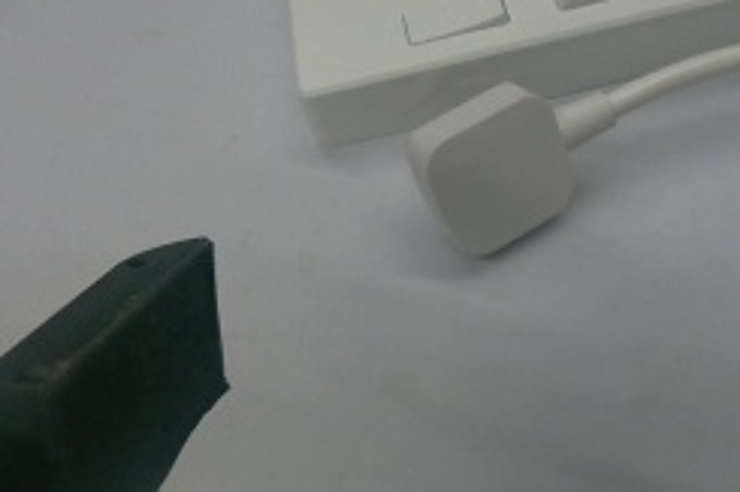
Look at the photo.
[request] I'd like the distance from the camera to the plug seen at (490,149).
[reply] 6.2 inches.
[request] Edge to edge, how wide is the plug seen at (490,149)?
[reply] 1.5 inches.
